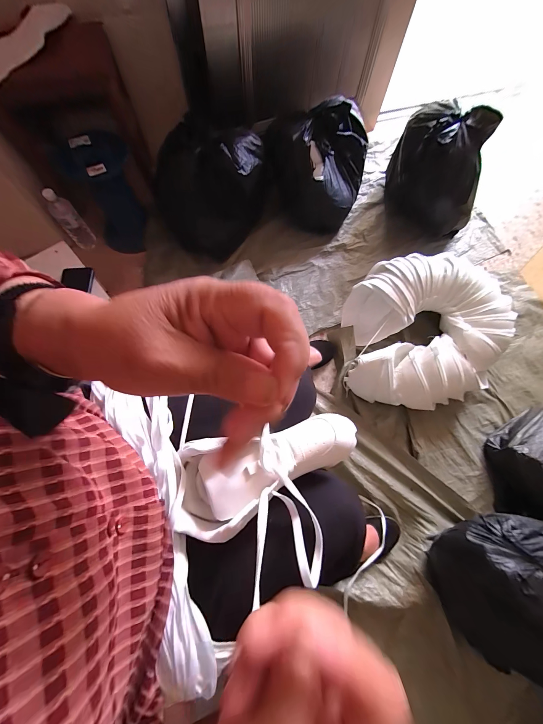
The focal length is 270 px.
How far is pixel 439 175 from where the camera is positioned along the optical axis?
92.2cm

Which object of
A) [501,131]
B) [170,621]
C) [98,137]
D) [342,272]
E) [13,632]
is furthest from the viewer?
[501,131]

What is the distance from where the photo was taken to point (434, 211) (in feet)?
3.262

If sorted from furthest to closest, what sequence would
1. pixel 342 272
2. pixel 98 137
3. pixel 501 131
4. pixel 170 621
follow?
pixel 501 131, pixel 342 272, pixel 98 137, pixel 170 621

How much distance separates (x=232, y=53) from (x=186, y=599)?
4.688 feet

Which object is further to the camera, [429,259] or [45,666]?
[429,259]

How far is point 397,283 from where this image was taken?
0.833 m

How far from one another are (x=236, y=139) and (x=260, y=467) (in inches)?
35.38

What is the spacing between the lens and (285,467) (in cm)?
30.3

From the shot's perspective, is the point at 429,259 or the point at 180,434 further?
the point at 429,259

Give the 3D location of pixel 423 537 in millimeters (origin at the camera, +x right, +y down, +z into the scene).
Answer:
(401, 462, 706)

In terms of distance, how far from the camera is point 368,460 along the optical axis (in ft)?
2.537

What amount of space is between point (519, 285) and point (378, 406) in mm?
782

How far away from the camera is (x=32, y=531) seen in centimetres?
15.7

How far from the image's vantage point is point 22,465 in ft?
0.548

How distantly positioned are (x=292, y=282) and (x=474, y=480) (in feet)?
2.792

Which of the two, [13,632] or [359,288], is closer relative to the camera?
[13,632]

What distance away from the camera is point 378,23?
3.083 ft

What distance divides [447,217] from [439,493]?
938 millimetres

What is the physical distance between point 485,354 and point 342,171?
80.5 cm

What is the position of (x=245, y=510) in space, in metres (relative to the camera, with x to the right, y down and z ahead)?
(-0.027, 0.152, 0.276)

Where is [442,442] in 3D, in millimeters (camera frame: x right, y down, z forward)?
(517, 243, 812)

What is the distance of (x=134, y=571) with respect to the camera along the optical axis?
0.239 meters
